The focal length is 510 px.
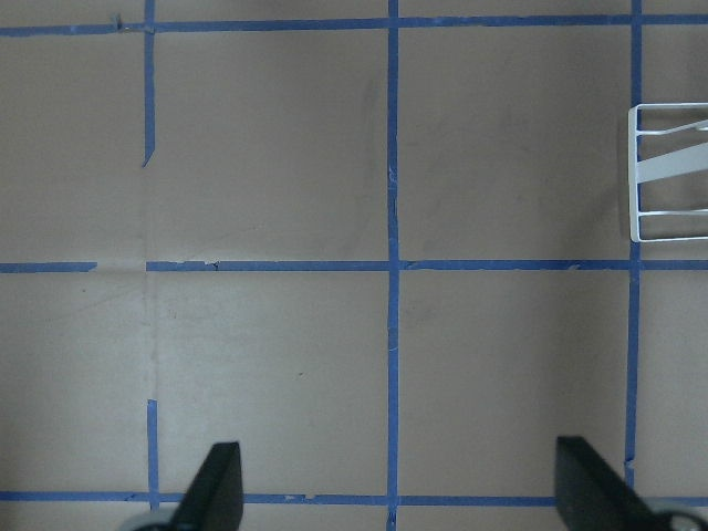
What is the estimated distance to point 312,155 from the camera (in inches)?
20.28

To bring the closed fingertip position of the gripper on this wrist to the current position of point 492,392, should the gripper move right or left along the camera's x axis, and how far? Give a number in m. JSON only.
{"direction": "right", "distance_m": 0.126}

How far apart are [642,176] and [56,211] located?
1.899ft

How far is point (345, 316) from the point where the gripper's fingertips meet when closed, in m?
0.36

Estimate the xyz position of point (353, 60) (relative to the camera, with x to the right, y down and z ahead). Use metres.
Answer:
(-0.003, -0.203, 0.510)

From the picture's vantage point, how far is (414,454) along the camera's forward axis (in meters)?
0.53

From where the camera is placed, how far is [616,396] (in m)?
0.52

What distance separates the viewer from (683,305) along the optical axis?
1.673ft

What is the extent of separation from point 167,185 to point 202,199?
0.04 m

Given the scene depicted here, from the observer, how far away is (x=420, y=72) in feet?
1.67

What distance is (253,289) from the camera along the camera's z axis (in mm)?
523

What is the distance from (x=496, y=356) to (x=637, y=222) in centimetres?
18.9

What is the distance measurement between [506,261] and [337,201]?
7.02 inches

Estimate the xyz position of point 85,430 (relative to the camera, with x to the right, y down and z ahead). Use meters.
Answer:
(-0.282, 0.172, 0.534)

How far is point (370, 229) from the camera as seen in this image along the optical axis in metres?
0.52

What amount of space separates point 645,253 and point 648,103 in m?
0.15

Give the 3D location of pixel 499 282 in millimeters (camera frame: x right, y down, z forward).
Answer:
(143, 17, 515)

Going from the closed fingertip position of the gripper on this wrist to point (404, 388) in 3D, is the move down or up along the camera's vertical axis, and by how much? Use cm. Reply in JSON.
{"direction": "down", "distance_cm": 6.7}

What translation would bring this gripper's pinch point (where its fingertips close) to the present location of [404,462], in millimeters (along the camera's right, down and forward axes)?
(37, 144, 365)

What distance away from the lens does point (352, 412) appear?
525mm

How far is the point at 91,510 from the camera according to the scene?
1.763 feet

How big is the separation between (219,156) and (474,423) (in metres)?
0.37
